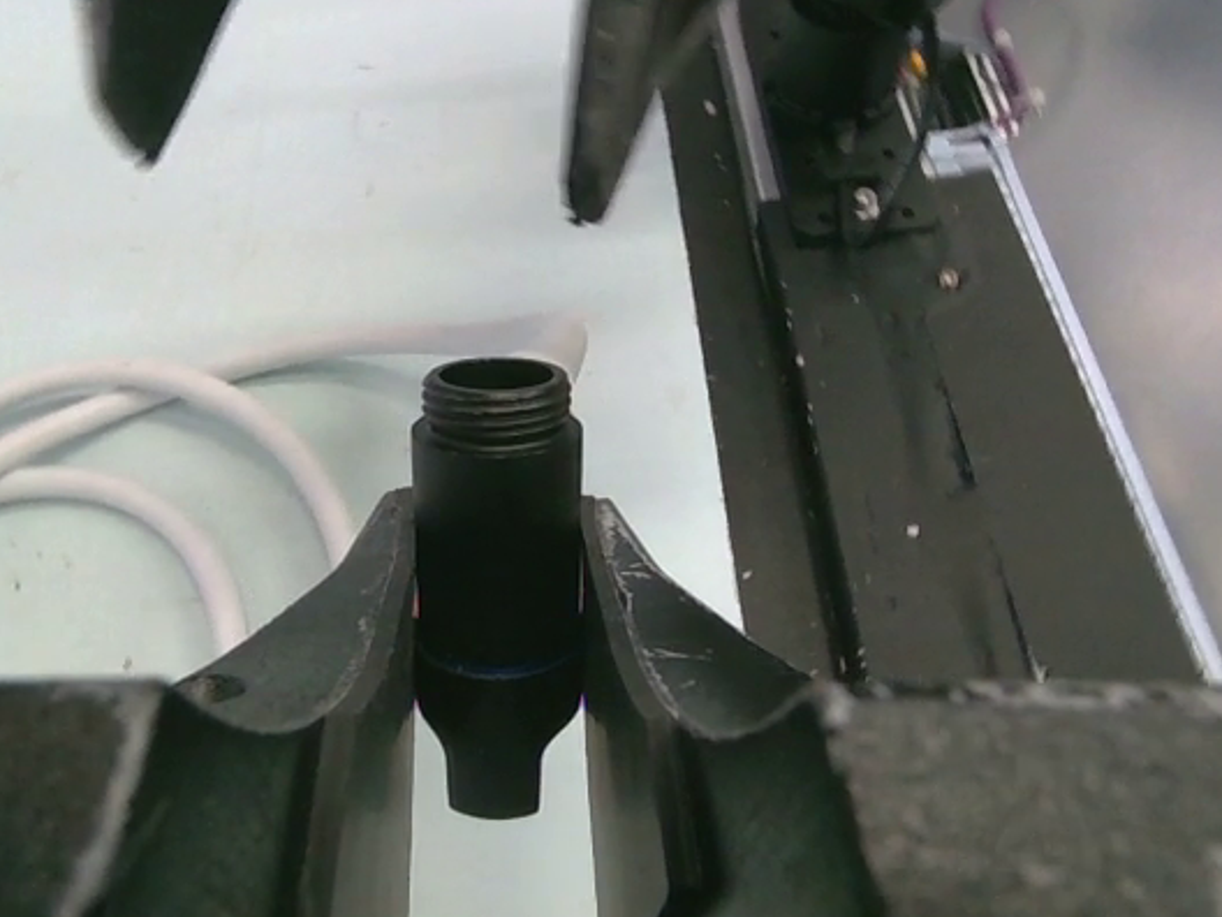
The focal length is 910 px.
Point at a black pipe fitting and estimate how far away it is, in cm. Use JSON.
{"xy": [496, 436], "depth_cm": 12.1}
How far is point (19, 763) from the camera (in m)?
0.037
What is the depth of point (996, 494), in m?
0.373
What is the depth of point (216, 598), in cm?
37.1
